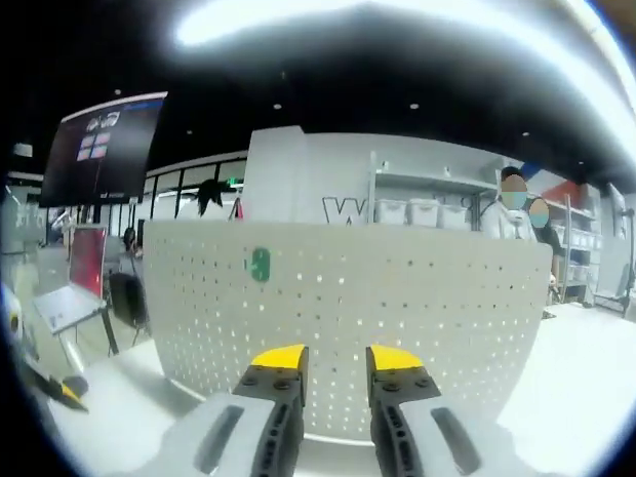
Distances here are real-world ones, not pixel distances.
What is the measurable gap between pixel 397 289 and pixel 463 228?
2.194 meters

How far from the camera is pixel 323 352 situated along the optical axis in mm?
252

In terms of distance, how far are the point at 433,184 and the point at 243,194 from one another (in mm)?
2417

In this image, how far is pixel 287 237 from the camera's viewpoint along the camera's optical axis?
0.260m

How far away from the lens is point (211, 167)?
12.362 ft

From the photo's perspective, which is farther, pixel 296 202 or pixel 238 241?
pixel 296 202

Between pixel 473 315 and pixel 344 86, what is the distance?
8.283 feet

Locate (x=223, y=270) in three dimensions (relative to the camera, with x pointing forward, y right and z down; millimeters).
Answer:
(282, -134, 44)

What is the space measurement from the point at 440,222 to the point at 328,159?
5.461 ft

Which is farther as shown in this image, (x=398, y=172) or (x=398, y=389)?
(x=398, y=172)

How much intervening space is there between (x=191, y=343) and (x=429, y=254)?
1.317ft

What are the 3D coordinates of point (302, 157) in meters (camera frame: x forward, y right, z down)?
(2.825, -0.228, -1.109)

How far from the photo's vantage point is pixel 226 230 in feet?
0.918

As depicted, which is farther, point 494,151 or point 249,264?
point 494,151

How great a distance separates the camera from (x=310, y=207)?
2822mm

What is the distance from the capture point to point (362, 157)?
2728 millimetres

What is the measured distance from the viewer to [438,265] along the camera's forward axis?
22.2 cm

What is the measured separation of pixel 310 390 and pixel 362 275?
7.46 inches

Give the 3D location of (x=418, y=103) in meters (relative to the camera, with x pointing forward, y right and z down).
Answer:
(2.000, 1.144, -1.624)

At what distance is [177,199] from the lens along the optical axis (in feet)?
13.078

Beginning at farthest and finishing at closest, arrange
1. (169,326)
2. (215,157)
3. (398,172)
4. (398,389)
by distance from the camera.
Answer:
(215,157)
(398,172)
(169,326)
(398,389)

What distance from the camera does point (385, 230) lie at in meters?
0.235

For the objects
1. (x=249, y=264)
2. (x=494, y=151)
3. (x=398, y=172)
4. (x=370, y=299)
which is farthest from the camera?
(x=494, y=151)
